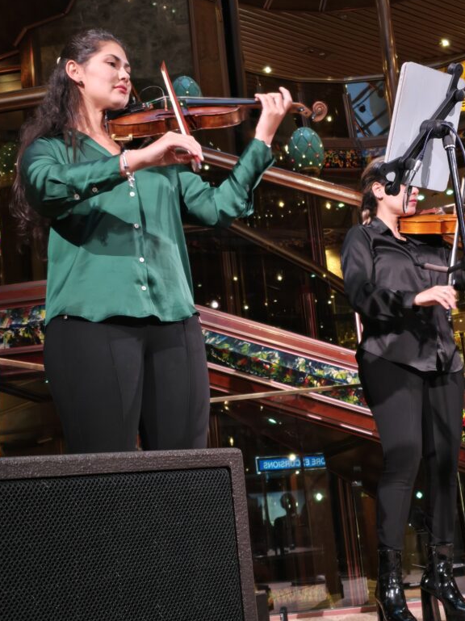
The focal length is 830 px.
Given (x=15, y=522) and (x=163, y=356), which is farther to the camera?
(x=163, y=356)

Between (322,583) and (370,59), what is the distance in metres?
13.8

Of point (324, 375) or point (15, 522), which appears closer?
point (15, 522)

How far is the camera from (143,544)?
1025mm

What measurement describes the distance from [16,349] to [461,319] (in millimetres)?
2978

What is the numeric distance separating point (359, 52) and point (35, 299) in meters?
11.6

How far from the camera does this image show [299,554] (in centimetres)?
330

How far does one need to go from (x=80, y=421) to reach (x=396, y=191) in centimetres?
106

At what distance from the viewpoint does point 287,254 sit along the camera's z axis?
5.83 meters

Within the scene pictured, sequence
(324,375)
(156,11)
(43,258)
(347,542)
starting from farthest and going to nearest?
1. (156,11)
2. (324,375)
3. (347,542)
4. (43,258)

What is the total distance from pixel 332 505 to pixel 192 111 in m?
1.93

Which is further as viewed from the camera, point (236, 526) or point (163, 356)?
point (163, 356)

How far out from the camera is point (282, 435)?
3.47 meters

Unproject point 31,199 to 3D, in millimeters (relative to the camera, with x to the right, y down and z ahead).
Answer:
(-427, -235, 1786)

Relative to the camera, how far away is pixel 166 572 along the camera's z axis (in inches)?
40.9

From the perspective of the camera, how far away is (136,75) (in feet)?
28.0

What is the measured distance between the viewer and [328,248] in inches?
237

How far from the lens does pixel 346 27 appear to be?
14.8 meters

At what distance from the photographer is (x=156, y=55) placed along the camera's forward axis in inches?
338

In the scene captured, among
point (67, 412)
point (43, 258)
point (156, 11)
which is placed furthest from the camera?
point (156, 11)

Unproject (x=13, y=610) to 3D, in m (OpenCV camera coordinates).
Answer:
(-0.24, 0.33, 0.90)

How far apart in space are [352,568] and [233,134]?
4.05 metres

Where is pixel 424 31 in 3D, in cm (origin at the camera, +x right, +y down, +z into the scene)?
(336, -489, 1486)
